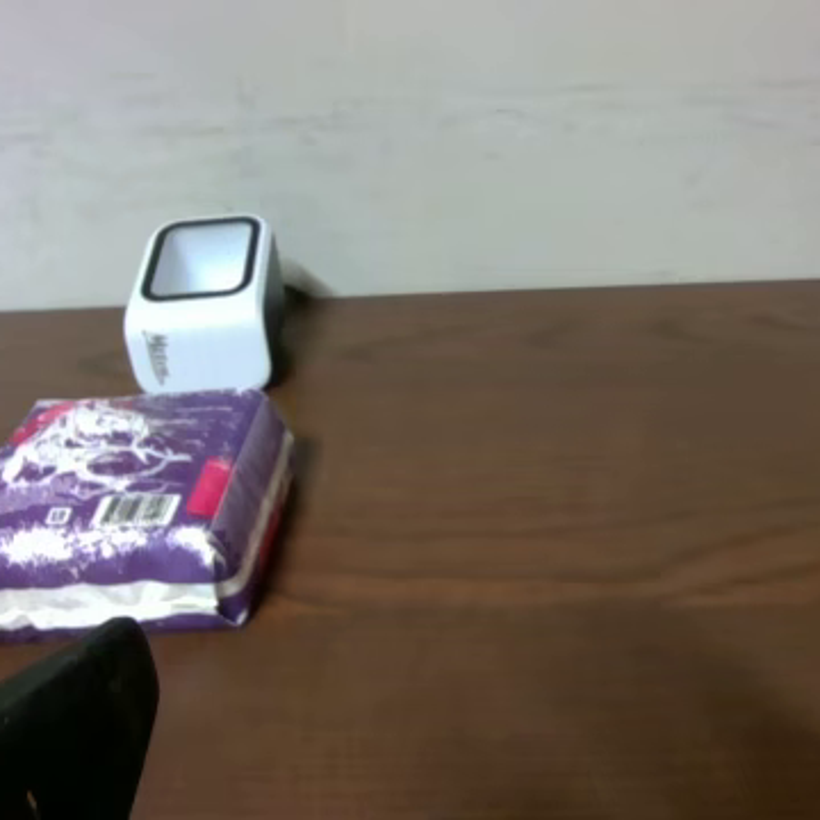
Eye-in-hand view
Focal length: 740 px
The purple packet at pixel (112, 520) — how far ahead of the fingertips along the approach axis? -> Approx. 0.177 meters.
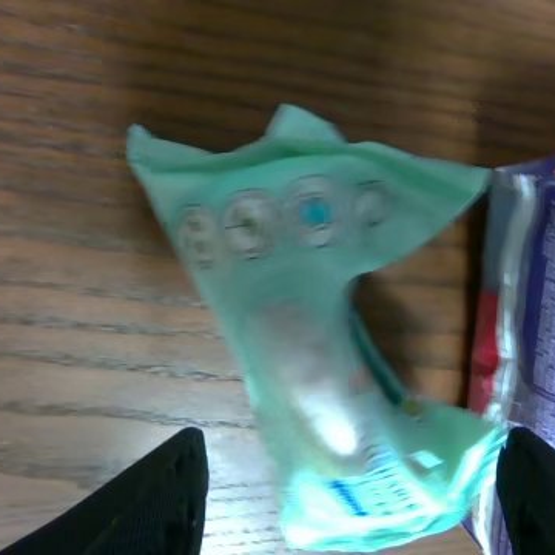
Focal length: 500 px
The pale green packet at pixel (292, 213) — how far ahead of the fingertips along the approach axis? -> Approx. 0.030 meters.
